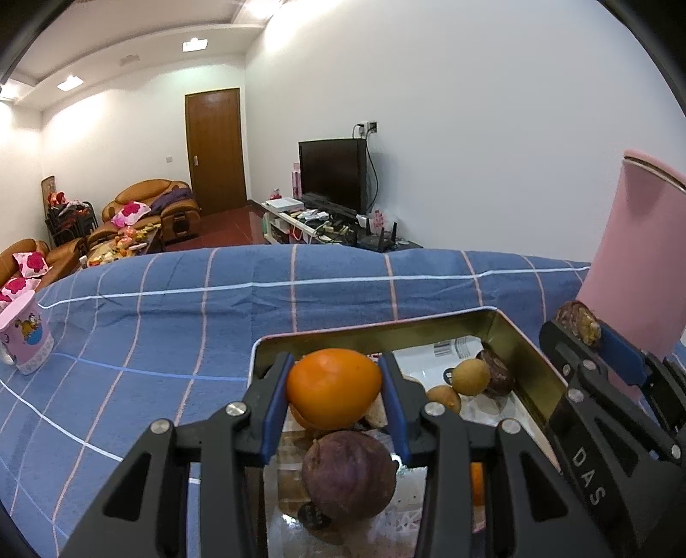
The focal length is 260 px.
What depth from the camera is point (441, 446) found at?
0.06m

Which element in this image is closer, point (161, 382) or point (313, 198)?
point (161, 382)

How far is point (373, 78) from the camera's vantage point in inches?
45.71

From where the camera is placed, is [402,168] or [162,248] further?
[162,248]

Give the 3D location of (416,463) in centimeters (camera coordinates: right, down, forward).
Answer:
(2.5, 5.1, 6.5)

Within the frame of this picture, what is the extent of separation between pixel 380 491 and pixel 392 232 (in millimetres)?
1266

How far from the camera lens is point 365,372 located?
97mm

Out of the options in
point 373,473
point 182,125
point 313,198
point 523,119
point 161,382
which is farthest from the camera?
point 182,125

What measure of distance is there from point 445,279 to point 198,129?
438.2cm

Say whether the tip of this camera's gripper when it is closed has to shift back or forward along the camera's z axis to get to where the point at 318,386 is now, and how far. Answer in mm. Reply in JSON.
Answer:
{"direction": "back", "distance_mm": 40}

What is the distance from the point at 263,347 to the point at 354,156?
141.4 centimetres

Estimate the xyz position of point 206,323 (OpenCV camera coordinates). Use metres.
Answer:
(-0.122, 0.029, 0.229)

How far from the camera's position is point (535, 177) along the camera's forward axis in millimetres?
691

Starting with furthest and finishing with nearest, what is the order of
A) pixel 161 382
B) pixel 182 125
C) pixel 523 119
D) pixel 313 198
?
pixel 182 125 > pixel 313 198 > pixel 523 119 > pixel 161 382

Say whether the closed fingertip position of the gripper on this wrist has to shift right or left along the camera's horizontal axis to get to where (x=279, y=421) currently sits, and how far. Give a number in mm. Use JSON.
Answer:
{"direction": "left", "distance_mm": 19}

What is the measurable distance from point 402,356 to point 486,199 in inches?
40.13

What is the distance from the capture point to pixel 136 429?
5.56 inches

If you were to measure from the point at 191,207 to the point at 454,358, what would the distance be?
3261mm

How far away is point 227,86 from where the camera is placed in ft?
9.69

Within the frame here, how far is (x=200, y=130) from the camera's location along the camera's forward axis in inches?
121.67

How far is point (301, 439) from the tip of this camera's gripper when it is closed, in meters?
0.07

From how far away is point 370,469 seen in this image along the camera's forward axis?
0.10 metres

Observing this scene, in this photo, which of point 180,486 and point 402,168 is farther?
point 402,168

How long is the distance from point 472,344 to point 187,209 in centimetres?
326.2

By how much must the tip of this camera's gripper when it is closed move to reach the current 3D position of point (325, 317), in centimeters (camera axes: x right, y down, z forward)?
(-0.8, -1.3, 10.0)

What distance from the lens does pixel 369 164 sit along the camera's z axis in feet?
4.64

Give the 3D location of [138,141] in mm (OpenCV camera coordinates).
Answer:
(-2935, -2267, 2593)
